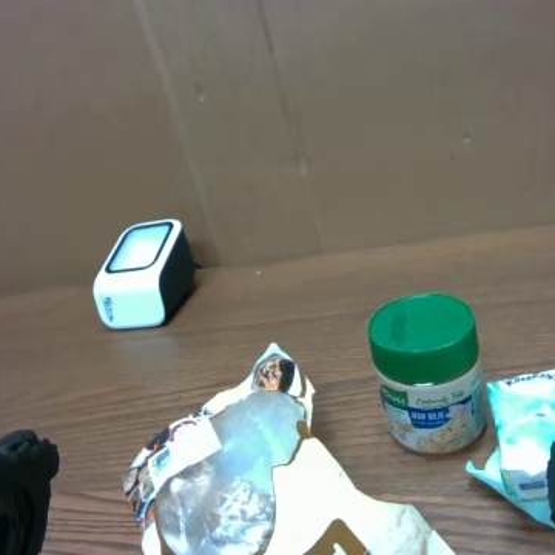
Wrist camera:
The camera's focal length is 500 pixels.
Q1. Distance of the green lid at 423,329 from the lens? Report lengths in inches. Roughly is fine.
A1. ~12 in

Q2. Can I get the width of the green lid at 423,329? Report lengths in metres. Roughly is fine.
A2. ~0.06 m

